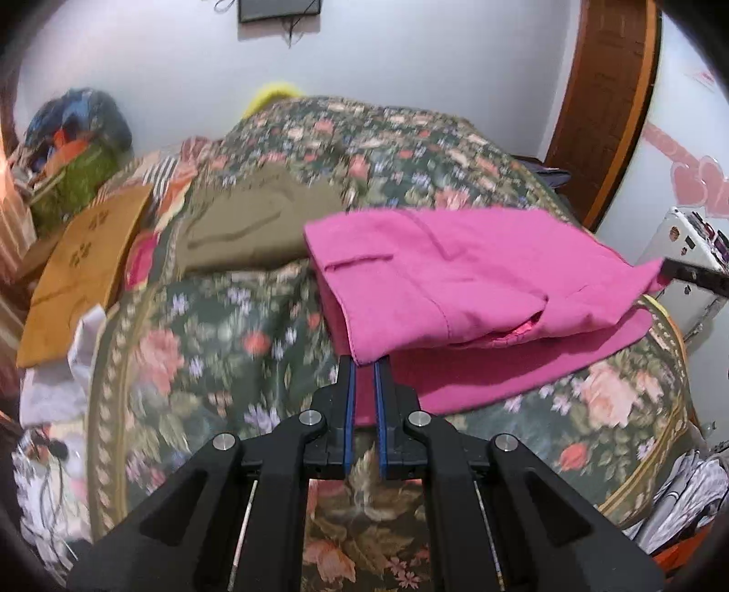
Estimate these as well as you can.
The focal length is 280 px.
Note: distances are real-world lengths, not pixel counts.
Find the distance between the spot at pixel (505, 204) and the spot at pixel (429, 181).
around 13.2 cm
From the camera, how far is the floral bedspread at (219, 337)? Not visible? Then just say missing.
around 20.6 cm
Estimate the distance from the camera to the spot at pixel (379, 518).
around 11.8 cm
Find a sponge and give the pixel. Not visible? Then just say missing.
missing
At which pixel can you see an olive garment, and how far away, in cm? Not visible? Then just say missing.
(255, 228), 29.3 cm
